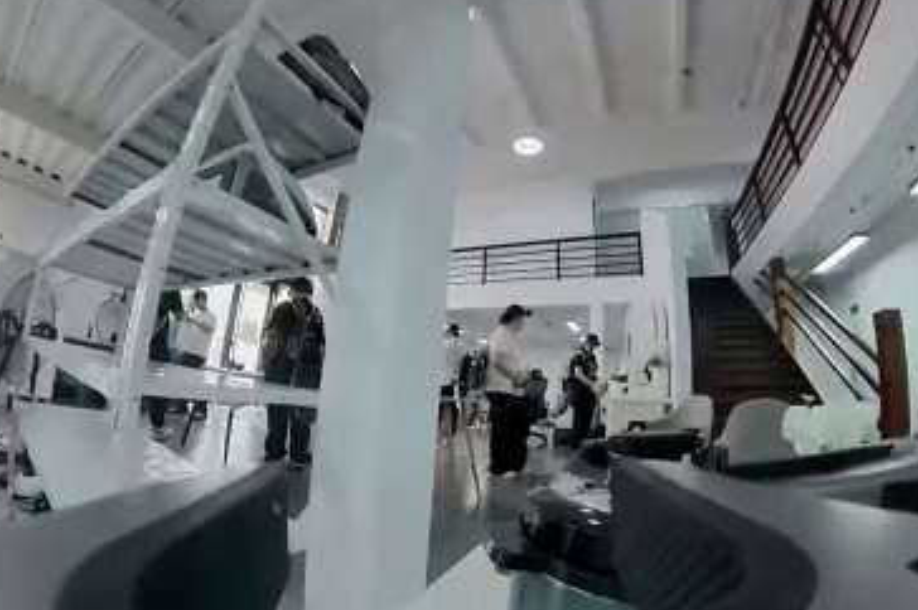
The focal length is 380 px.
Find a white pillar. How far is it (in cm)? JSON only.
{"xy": [382, 374], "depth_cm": 84.0}
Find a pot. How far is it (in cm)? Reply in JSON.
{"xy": [566, 591], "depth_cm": 22.5}
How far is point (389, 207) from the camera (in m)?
0.966
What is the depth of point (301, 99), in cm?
102.3
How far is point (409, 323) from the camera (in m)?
0.918
